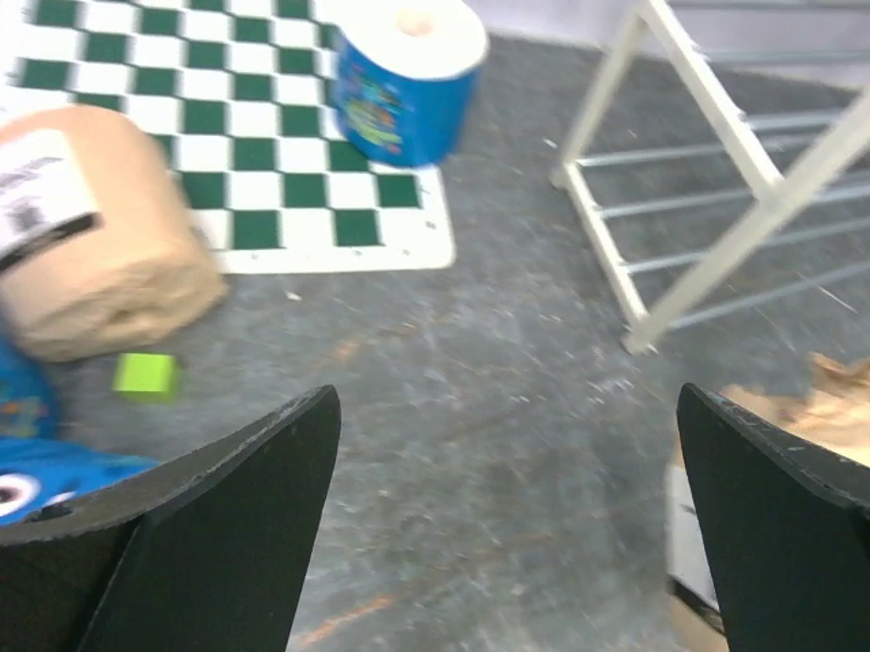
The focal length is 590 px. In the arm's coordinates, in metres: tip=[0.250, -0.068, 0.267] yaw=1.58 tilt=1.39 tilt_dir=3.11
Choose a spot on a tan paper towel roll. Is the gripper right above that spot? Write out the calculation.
Tan paper towel roll: at (101, 264)
Spot straight below the gripper: (408, 552)
Error right in the picture ≈ -0.180 m
Error up in the picture ≈ 0.123 m
Picture right, in the arm's axes = (cos(yaw), sin(yaw)) = (cos(1.58), sin(1.58)) = (-0.009, 1.000)
Picture up, in the arm's axes = (-sin(yaw), cos(yaw)) = (-1.000, -0.009)
Move = error right * picture right + error up * picture up = -0.180 * (-0.009, 1.000) + 0.123 * (-1.000, -0.009) = (-0.121, -0.181) m
Target = tip + move = (0.250, -0.068) + (-0.121, -0.181) = (0.129, -0.249) m
Distance to move = sqrt((-0.121)^2 + (-0.181)^2) = 0.218 m
Lined up (within 0.02 m)? 0.218 >= 0.02, so no
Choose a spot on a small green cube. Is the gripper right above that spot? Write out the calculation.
Small green cube: at (144, 374)
Spot straight below the gripper: (408, 552)
Error right in the picture ≈ -0.169 m
Error up in the picture ≈ 0.092 m
Picture right, in the arm's axes = (cos(yaw), sin(yaw)) = (cos(1.58), sin(1.58)) = (-0.009, 1.000)
Picture up, in the arm's axes = (-sin(yaw), cos(yaw)) = (-1.000, -0.009)
Move = error right * picture right + error up * picture up = -0.169 * (-0.009, 1.000) + 0.092 * (-1.000, -0.009) = (-0.090, -0.170) m
Target = tip + move = (0.250, -0.068) + (-0.090, -0.170) = (0.160, -0.238) m
Distance to move = sqrt((-0.090)^2 + (-0.170)^2) = 0.192 m
Lined up (within 0.02 m)? 0.192 >= 0.02, so no
